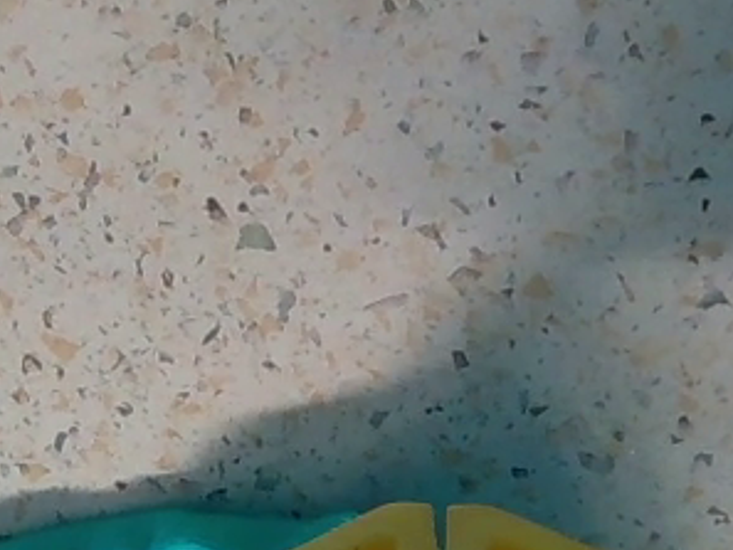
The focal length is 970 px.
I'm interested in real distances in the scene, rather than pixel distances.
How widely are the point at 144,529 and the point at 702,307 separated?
86 millimetres

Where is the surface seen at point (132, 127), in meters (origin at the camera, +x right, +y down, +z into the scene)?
(-0.032, -0.021, 0.135)

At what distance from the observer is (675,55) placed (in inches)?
4.32

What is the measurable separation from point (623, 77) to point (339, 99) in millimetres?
36

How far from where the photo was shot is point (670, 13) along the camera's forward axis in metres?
0.109

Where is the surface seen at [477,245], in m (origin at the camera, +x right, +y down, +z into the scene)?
(0.014, -0.004, 0.123)

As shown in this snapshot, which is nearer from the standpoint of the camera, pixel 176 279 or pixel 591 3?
pixel 591 3

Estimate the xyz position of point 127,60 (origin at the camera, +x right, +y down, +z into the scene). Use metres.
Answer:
(-0.033, -0.029, 0.132)

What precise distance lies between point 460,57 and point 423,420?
49mm

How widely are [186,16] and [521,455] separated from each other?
0.240ft

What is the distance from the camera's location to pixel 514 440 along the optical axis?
12.8cm

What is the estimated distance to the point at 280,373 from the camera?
13.7 cm

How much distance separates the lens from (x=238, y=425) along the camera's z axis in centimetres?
14.1

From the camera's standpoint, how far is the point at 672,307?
117 mm

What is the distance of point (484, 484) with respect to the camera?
131 mm

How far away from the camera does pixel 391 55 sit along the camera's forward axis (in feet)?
0.395

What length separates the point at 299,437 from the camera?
0.138 metres

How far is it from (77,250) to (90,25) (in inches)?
1.27

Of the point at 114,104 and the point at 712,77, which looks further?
the point at 114,104
